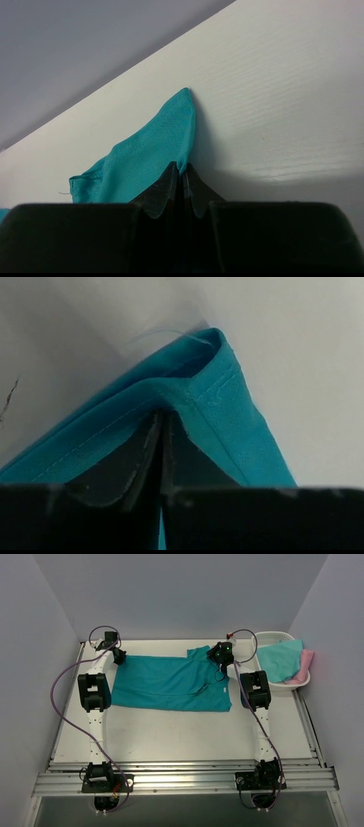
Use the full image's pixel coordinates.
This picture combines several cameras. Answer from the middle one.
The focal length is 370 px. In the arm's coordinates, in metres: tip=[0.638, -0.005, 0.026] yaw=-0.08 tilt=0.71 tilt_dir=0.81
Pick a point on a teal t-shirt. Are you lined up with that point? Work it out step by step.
Teal t-shirt: pixel (208, 393)
Going straight down, the gripper lands at: (161, 412)
Error right in the picture ≈ 0.018 m
Error up in the picture ≈ 0.007 m
Picture right, in the arm's axes = (cos(yaw), sin(yaw)) = (cos(-0.08), sin(-0.08)) = (0.997, -0.080)
Picture up, in the arm's axes = (-sin(yaw), cos(yaw)) = (0.080, 0.997)
Move = error right × picture right + error up × picture up = 0.018 × (0.997, -0.080) + 0.007 × (0.080, 0.997) = (0.019, 0.006) m
Target = tip + move = (0.638, -0.005) + (0.019, 0.006) = (0.657, 0.001) m
Length of the move = √(0.019² + 0.006²) = 0.01992 m
Lined up (within 0.02 m)? 0.01992 < 0.02, so yes
